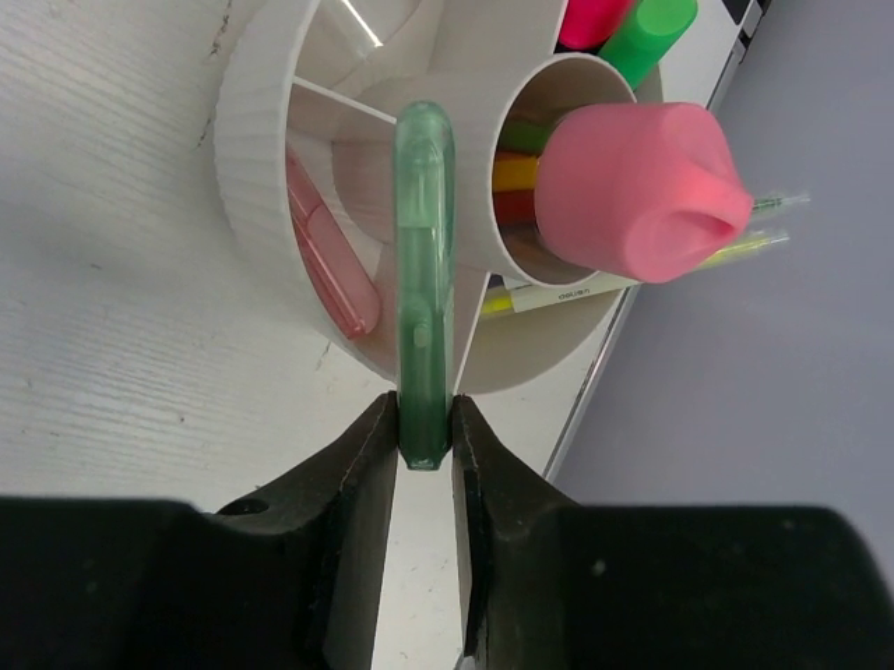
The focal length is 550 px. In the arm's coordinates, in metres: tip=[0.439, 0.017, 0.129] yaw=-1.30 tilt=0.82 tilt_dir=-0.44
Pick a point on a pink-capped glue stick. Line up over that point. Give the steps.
Pink-capped glue stick: pixel (636, 189)
Spot straight below the gripper: (284, 316)
Error right in the picture ≈ 0.028 m
Error up in the picture ≈ 0.057 m
Picture right, in the arm's axes = (cos(yaw), sin(yaw)) = (cos(-1.30), sin(-1.30)) = (0.267, -0.964)
Picture up, in the arm's axes = (-sin(yaw), cos(yaw)) = (0.964, 0.267)
Move = error right · picture right + error up · picture up = 0.028 · (0.267, -0.964) + 0.057 · (0.964, 0.267) = (0.062, -0.012) m
New position = tip + move = (0.439, 0.017) + (0.062, -0.012) = (0.501, 0.005) m
Distance to move = √(0.062² + (-0.012)²) = 0.063 m
Lined up already (within 0.02 m)? 0.063 ≥ 0.02, so no
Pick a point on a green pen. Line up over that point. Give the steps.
Green pen: pixel (422, 279)
Spot straight below the gripper: (284, 316)
Error right in the picture ≈ -0.013 m, after correcting for the viewing angle (in raw pixels, the point is right of the landing spot)
Error up in the picture ≈ 0.039 m
Picture right, in the arm's axes = (cos(yaw), sin(yaw)) = (cos(-1.30), sin(-1.30)) = (0.267, -0.964)
Picture up, in the arm's axes = (-sin(yaw), cos(yaw)) = (0.964, 0.267)
Move = error right · picture right + error up · picture up = -0.013 · (0.267, -0.964) + 0.039 · (0.964, 0.267) = (0.034, 0.023) m
New position = tip + move = (0.439, 0.017) + (0.034, 0.023) = (0.473, 0.040) m
Distance to move = √(0.034² + 0.023²) = 0.041 m
Lined up already (within 0.02 m)? 0.041 ≥ 0.02, so no
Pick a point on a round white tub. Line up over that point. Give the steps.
Round white tub: pixel (259, 168)
Spot straight below the gripper: (284, 316)
Error right in the picture ≈ -0.030 m
Error up in the picture ≈ 0.061 m
Picture right, in the arm's axes = (cos(yaw), sin(yaw)) = (cos(-1.30), sin(-1.30)) = (0.267, -0.964)
Picture up, in the arm's axes = (-sin(yaw), cos(yaw)) = (0.964, 0.267)
Move = error right · picture right + error up · picture up = -0.030 · (0.267, -0.964) + 0.061 · (0.964, 0.267) = (0.051, 0.045) m
New position = tip + move = (0.439, 0.017) + (0.051, 0.045) = (0.490, 0.062) m
Distance to move = √(0.051² + 0.045²) = 0.068 m
Lined up already (within 0.02 m)? 0.068 ≥ 0.02, so no
